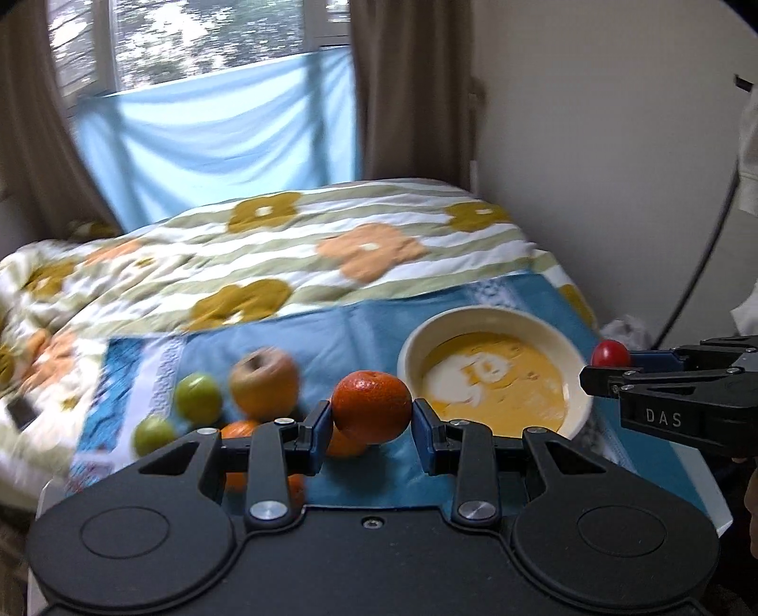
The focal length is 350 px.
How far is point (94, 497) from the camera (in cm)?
5.2
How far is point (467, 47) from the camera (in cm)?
110.5
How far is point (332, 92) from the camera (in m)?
1.338
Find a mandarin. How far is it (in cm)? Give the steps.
Pixel: (371, 406)
Edges: (331, 407), (411, 407)
Span in pixels = 411 - 331 = 80 px
Real span ≈ 3.2 cm
Depth = focal length * real span / span in pixels = 350 * 3.2 / 80 = 14.0 cm
